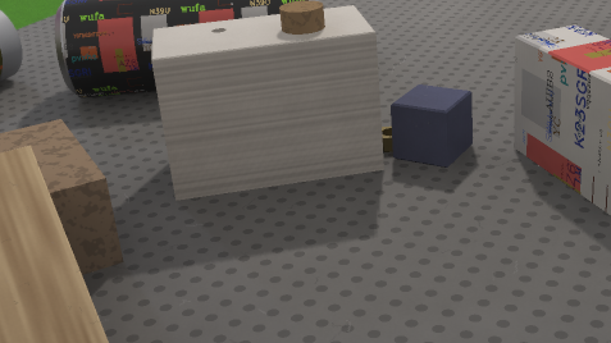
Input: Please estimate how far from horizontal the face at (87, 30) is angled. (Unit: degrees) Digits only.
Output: 55
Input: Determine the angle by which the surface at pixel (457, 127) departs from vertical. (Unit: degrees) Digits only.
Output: 0
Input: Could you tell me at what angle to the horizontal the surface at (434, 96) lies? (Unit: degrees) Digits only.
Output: 0
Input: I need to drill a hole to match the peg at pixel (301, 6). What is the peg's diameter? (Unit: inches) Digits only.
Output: 0.7
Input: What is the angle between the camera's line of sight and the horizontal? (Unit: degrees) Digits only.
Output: 25
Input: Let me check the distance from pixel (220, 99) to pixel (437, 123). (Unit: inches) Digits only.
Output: 3.4
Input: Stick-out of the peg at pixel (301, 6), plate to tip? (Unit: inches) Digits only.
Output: 0.4
